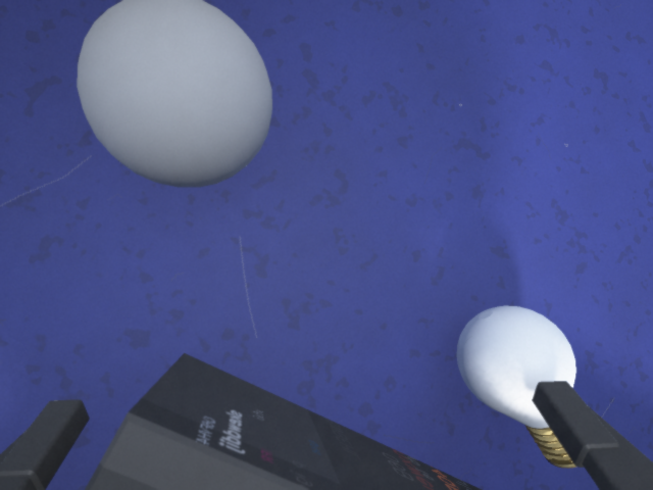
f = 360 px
Query: Which vertical adjustment, up or down in the camera picture, aims the jaws straight at pixel x=3, y=287? Tell me briefly.
Result: Looks like up.
Query: Is the ball less than 100 millimeters from where the fingers end? Yes or no?
Result: yes
Query: Relative to the gripper, how far over to the left or right is pixel x=464, y=164? Tell me briefly.
Result: Looks like 54 millimeters to the right.
Query: Compute the left/right, up/down and forward/back components of the move to pixel x=535, y=278, in the hand frame. Tell me briefly.
Result: The move is 78 millimeters to the right, 4 millimeters up and 45 millimeters forward.
Query: Sideways and up-down adjustment to point the claw at the bulb? Tell me briefly.
Result: 51 millimeters to the right and 2 millimeters up.
Query: What's the remaining forward stroke to the bulb? Tell me briefly.
Result: Roughly 6 millimeters ahead of the tips.
